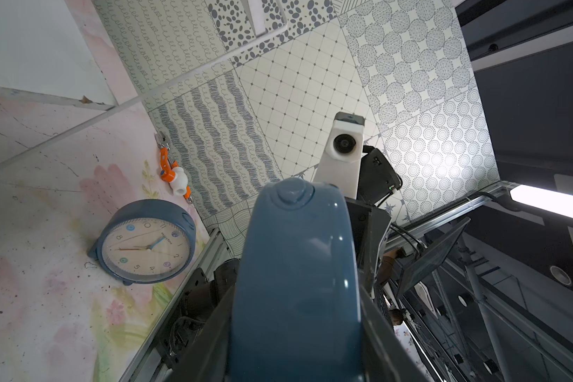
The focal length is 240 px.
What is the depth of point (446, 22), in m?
0.715
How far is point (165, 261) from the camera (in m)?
0.367
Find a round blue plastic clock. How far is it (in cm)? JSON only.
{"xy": [143, 246], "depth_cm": 34.7}
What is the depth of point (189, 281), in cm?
50.7
